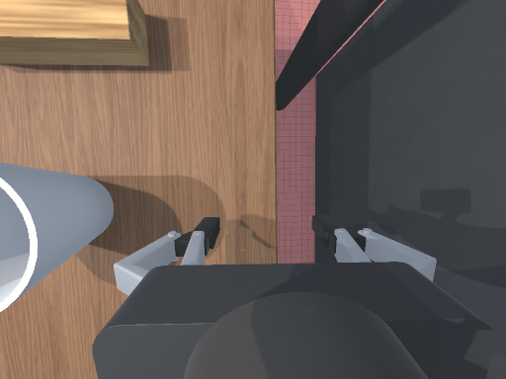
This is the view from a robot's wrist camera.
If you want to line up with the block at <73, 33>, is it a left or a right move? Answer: left
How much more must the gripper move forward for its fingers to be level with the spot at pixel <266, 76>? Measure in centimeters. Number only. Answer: 5.1
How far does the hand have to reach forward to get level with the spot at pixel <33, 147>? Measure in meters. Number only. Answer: 0.022
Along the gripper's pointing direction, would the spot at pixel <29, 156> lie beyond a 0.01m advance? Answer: yes
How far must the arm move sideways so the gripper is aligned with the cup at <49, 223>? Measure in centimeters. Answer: left 10.8
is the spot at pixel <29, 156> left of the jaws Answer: yes
